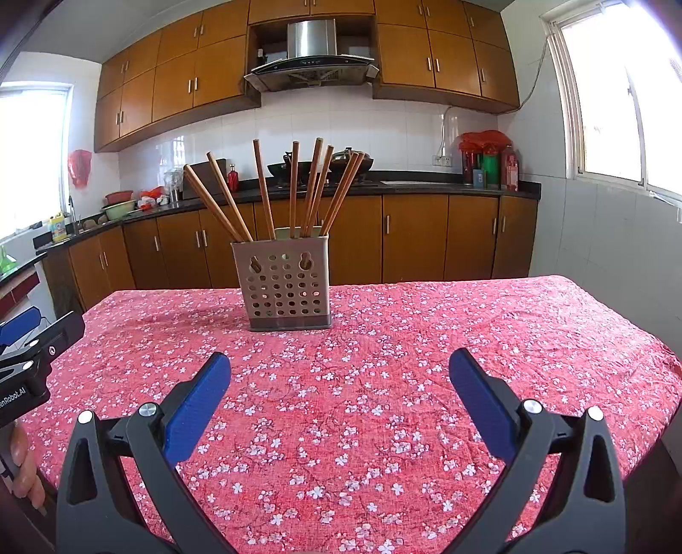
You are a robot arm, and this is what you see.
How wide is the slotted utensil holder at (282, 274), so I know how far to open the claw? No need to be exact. 131 mm.
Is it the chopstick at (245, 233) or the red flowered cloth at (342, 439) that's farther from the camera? The chopstick.
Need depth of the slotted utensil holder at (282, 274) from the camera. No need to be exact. 365 mm.
